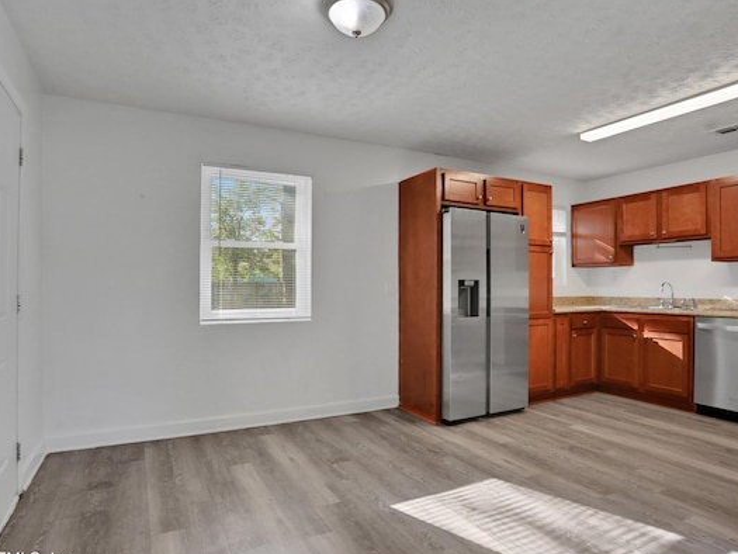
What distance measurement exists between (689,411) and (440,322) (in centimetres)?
254

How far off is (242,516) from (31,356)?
1.72m

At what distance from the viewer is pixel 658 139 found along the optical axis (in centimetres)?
431

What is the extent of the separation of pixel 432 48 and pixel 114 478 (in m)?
3.18

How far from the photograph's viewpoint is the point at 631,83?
3140mm

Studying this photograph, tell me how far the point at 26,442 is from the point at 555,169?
547cm

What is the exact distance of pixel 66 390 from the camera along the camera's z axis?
3246 mm

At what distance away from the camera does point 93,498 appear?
2502mm

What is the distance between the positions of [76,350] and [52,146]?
57.0 inches

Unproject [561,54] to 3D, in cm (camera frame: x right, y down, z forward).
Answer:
(113, -131, 276)

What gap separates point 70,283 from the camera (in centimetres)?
329

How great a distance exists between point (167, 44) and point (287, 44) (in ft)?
2.22

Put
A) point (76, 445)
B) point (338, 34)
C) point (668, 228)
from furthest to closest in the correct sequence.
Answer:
point (668, 228), point (76, 445), point (338, 34)

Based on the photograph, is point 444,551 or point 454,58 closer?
point 444,551

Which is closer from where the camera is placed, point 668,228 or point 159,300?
point 159,300

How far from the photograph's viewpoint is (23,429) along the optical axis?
262cm

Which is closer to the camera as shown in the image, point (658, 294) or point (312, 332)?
point (312, 332)

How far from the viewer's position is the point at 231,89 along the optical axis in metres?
3.23

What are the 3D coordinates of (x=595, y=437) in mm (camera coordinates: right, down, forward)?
(1750, 1246, 3563)

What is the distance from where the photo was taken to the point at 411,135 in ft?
13.9

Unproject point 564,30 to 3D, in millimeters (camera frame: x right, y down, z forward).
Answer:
(1047, -1319, 2512)

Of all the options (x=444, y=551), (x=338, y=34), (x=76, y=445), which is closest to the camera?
(x=444, y=551)

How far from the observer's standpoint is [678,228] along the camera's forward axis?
476cm
